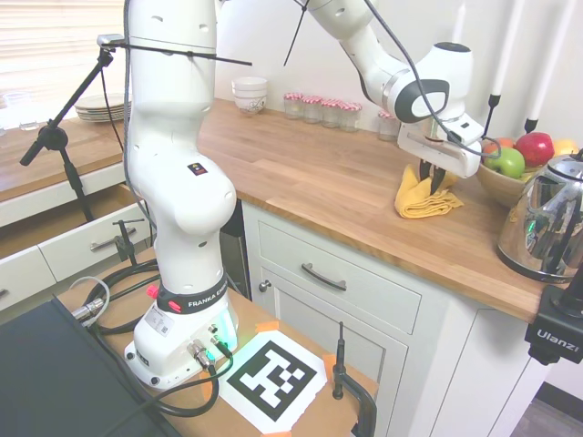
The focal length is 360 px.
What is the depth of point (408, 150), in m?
0.85
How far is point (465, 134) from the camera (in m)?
0.70
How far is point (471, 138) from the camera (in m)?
0.70
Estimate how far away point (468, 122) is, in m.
0.73
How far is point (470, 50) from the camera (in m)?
0.65
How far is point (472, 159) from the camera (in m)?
0.72
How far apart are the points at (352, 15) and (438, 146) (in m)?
0.37
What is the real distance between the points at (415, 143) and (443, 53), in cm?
22.0
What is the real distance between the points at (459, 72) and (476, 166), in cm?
19.6
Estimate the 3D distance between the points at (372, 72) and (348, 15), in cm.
21.6
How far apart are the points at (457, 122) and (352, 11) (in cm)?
33.5
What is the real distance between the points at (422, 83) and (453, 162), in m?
0.21
